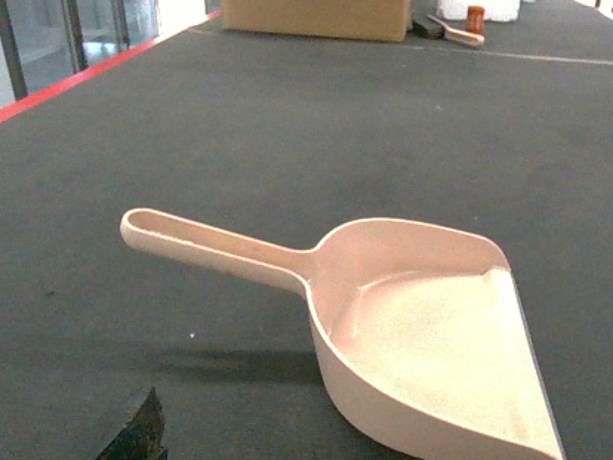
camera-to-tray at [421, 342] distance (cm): 42.8
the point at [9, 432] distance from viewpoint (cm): 36.7
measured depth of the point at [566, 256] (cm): 54.3
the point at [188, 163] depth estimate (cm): 75.3
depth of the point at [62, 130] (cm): 85.9
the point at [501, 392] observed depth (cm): 37.6
